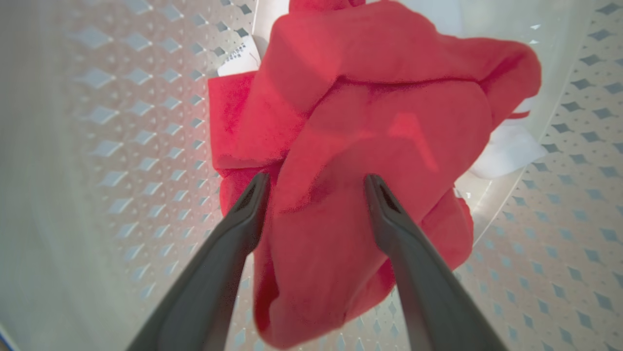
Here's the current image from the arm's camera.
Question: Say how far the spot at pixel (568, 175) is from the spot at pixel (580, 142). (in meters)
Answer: 0.020 meters

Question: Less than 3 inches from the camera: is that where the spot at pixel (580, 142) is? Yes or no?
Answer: No

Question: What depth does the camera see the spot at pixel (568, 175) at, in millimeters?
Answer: 134 millimeters

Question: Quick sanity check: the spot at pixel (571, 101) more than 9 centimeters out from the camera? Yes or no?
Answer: Yes

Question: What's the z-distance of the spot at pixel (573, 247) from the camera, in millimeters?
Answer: 124 millimeters

